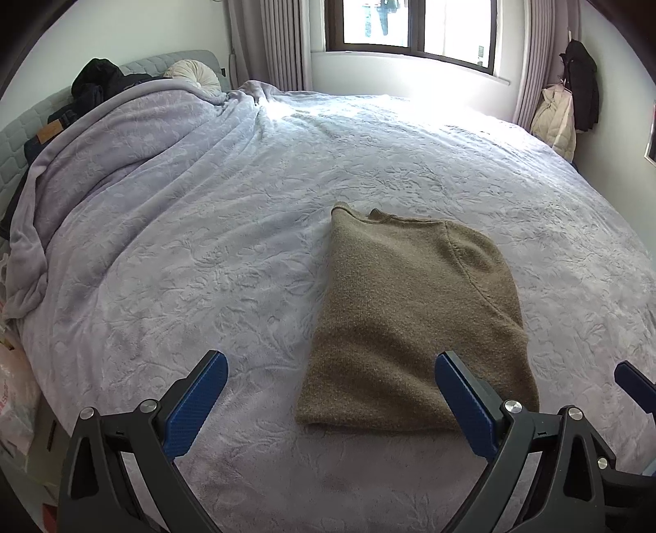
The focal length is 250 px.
**Question:** Depth to point x=123, y=361, please. In inches, please. No need to be exact. Just the number.
**Answer:** 8

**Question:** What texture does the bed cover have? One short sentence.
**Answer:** It has an embossed, crinkled pattern.

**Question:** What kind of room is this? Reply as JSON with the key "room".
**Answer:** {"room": "bedroom"}

**Question:** Is the camera closer to the small olive-brown knitted sweater at x=413, y=320 than to the lilac bed cover at x=205, y=253?
**Answer:** yes

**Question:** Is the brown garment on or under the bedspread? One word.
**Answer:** On

**Question:** What's the camera-distance offset of point x=385, y=144 beyond point x=281, y=394, in inches? No need to be exact. Just the number.
**Answer:** 15

